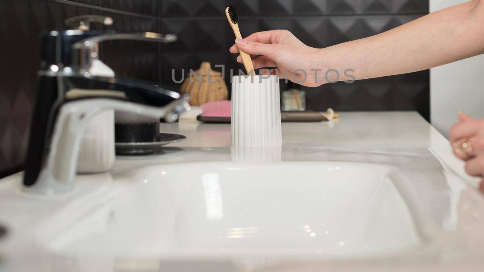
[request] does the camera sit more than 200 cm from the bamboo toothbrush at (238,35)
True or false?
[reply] False.
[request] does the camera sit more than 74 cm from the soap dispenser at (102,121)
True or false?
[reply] True.
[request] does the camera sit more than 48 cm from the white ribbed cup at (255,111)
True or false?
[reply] True.
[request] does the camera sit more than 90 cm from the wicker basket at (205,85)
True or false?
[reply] True.
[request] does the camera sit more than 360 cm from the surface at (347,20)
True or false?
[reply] False.
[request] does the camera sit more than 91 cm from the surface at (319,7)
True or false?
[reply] True.
